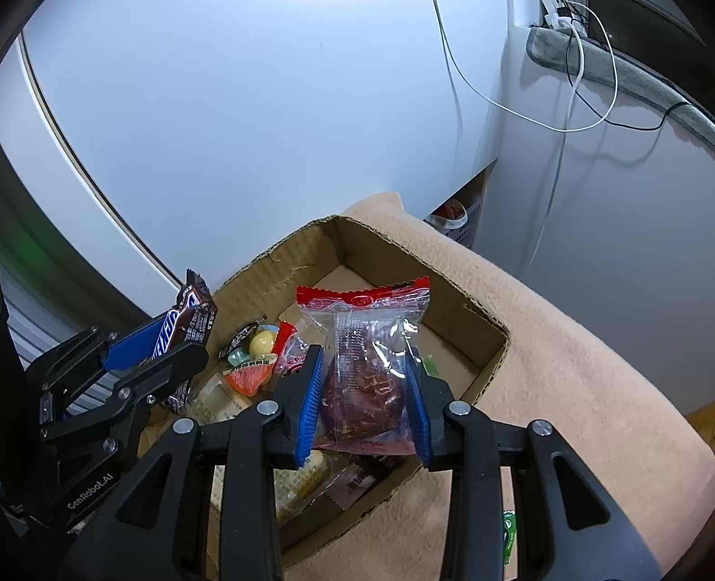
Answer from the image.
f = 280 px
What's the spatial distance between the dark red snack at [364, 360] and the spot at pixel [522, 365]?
0.158 meters.
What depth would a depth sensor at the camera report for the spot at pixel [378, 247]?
0.202 meters.
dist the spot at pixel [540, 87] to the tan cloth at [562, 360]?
0.488 meters.
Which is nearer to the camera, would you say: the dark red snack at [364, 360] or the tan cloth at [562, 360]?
The dark red snack.
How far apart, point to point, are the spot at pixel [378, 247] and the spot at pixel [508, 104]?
0.494 meters.
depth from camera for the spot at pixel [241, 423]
0.071 meters.
